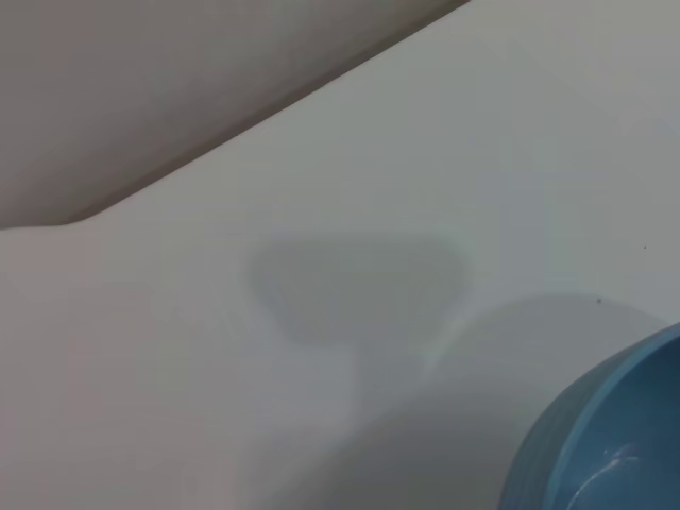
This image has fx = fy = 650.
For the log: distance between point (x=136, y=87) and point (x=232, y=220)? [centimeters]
8.5 centimeters
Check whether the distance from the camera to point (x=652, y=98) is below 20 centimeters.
nope
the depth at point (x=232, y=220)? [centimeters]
33.4 centimeters
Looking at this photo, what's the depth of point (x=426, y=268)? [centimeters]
31.3 centimeters
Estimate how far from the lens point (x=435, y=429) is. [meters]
0.281 meters
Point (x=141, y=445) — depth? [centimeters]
29.0 centimeters
